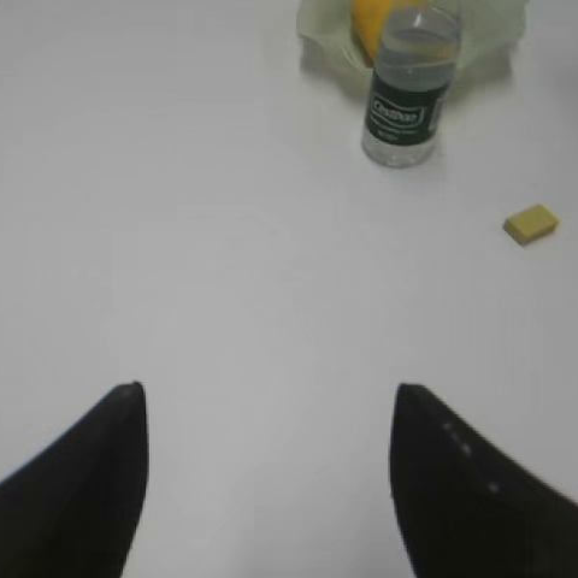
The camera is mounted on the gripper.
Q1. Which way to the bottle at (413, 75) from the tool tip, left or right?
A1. right

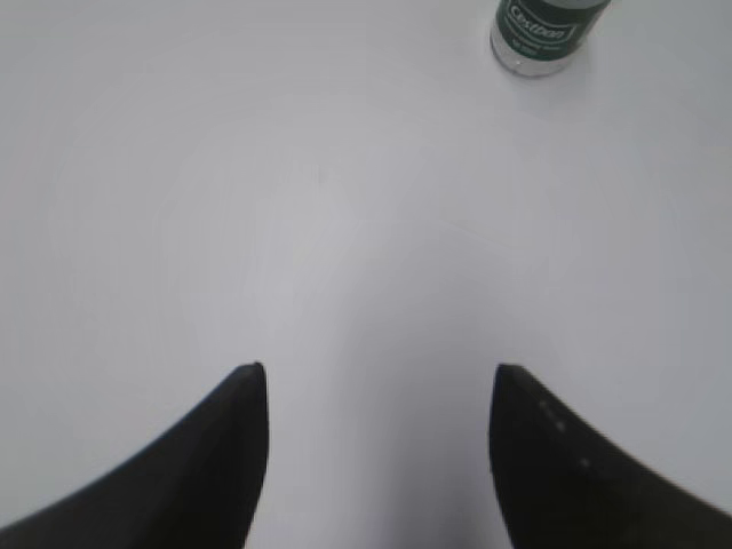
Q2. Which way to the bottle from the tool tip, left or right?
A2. right

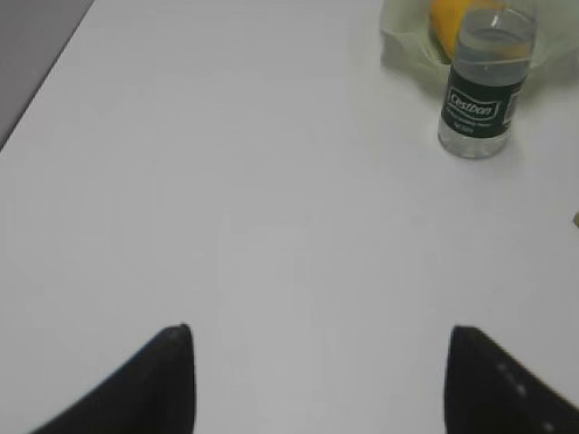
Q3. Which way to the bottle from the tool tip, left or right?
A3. right

